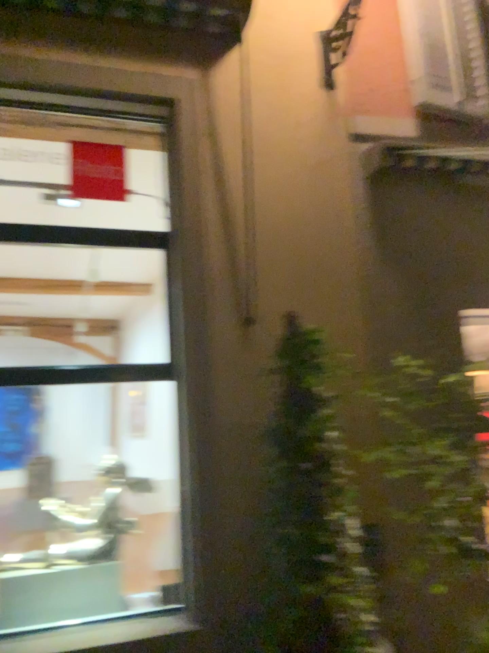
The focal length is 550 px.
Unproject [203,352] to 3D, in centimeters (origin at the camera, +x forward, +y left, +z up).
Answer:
(328, 24, -19)

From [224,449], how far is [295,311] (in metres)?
0.94

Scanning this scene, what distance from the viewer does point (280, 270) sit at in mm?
3463

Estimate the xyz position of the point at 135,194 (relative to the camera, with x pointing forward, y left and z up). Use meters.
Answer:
(3.41, 0.67, 0.78)

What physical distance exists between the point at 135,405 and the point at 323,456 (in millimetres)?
1124

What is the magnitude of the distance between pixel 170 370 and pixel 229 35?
222 centimetres

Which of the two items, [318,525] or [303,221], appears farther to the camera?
[303,221]

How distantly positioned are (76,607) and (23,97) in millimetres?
2980

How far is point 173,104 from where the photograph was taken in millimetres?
3541

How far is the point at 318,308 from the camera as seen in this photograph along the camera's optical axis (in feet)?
11.3

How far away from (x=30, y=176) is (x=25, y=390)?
1427mm

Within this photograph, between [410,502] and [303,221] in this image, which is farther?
[303,221]

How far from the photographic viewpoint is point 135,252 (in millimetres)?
3305

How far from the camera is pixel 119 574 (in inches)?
124

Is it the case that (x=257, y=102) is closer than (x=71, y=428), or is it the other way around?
(x=71, y=428)

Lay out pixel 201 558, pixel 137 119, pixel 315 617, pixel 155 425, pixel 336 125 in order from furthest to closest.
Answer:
pixel 336 125 > pixel 137 119 > pixel 155 425 > pixel 201 558 > pixel 315 617

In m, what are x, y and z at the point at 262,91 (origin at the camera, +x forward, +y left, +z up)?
(3.74, -0.13, 1.55)

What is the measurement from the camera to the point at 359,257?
366 centimetres

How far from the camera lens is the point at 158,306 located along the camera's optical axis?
10.7ft

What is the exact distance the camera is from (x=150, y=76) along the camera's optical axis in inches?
136

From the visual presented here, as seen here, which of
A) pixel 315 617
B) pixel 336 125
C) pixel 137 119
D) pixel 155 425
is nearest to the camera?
pixel 315 617

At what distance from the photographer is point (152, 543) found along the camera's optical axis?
324 centimetres

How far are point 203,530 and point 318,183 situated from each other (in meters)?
2.28
